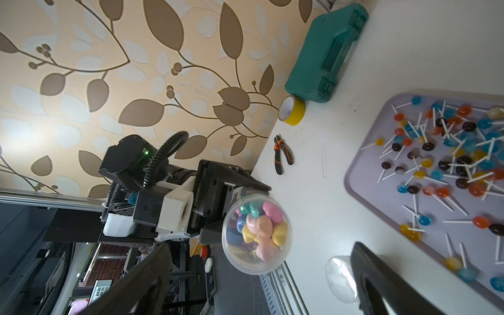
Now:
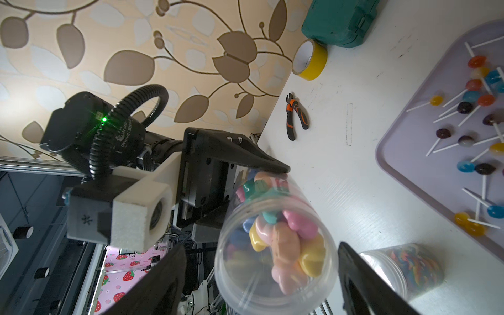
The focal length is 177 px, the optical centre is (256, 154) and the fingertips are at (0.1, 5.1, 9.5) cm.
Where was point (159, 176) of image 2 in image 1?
[185, 188]
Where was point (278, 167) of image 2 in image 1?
[262, 186]
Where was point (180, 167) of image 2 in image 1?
[194, 187]
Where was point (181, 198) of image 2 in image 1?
[193, 209]
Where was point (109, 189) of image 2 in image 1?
[158, 192]
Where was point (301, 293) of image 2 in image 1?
[273, 259]
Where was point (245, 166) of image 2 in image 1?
[240, 186]
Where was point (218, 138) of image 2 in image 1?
[222, 166]
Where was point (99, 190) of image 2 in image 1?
[153, 192]
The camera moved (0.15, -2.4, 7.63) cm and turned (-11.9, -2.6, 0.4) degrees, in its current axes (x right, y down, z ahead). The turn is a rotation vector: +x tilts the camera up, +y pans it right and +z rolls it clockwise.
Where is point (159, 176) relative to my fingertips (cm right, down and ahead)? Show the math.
Match in image 1: (185, 188)
Lens distortion: small
Corrected for the turn = (185, 188) rotated by (11.9, 2.6, -0.4) degrees = (195, 151)
Disparity in x = 195 - 159 = 36 px
Pixels from centre = 195 - 256 = -61 px
Depth = (focal length · move right - pixels from centre · move ahead) / disparity = (177 · 0.15 - (-61) · 7.63) / 36 = (26.55 - (-465.43)) / 36 = 491.98 / 36 = 13.7 cm
Right of the camera = (x - centre x) · depth / focal length = (159 - 256) · 13.7 / 177 = -7.5 cm
Down from the camera = (y - centre y) · depth / focal length = (176 - 154) · 13.7 / 177 = 1.7 cm
From the fingertips = (right, down, depth) - fingertips = (-7.5, 1.7, 13.7) - (0.1, 5.1, 9.5) = (-7.6, -3.4, 4.2) cm
Between the fingers? no
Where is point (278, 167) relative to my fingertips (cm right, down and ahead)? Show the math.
Match in image 1: (262, 186)
Lens distortion: small, but non-square pixels can throw off triangulation
Estimated depth ≈ 15.2 cm
Right of the camera = (x - centre x) · depth / focal length = (278 - 256) · 15.2 / 177 = 1.9 cm
Down from the camera = (y - centre y) · depth / focal length = (167 - 154) · 15.2 / 177 = 1.1 cm
From the fingertips = (right, down, depth) - fingertips = (1.9, 1.1, 15.2) - (0.1, 5.1, 9.5) = (1.8, -4.0, 5.7) cm
Between the fingers? no
